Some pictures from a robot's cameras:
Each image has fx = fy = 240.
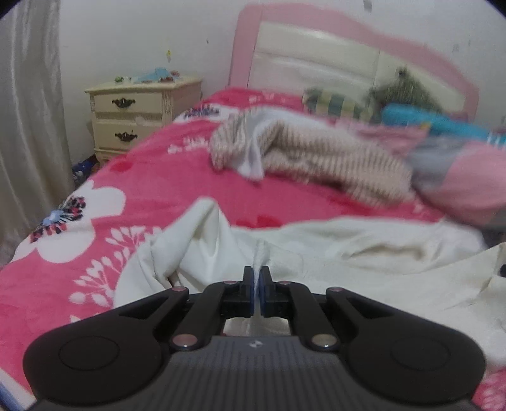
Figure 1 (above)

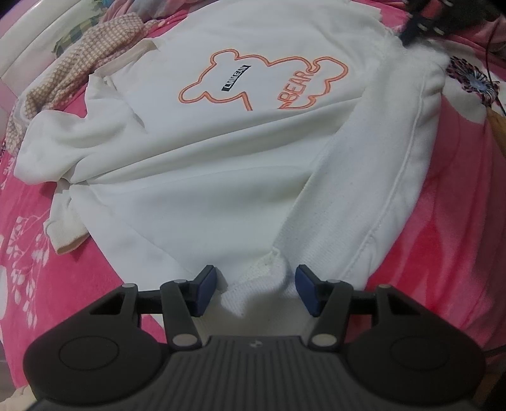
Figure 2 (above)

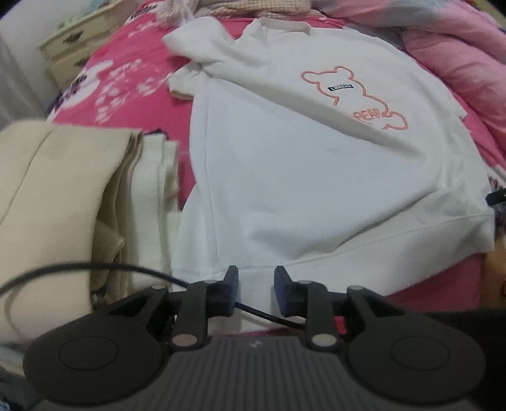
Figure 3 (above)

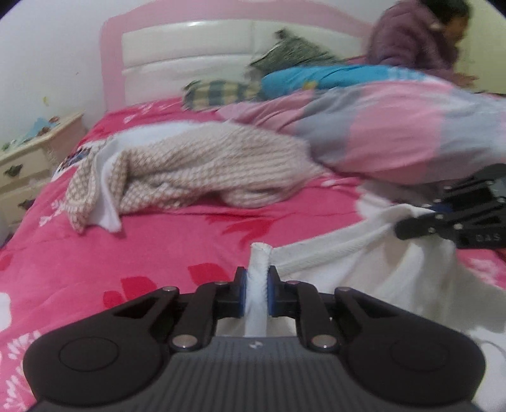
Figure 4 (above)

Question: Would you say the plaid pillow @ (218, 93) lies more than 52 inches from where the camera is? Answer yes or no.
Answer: no

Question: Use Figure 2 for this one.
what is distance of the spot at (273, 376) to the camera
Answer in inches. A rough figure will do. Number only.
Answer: 2

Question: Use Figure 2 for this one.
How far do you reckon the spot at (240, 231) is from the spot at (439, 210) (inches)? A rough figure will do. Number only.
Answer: 6

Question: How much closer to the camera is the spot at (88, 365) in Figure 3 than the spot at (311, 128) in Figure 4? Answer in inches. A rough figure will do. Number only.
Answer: 17

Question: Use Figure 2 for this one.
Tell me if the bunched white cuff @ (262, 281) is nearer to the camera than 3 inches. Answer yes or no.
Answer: no

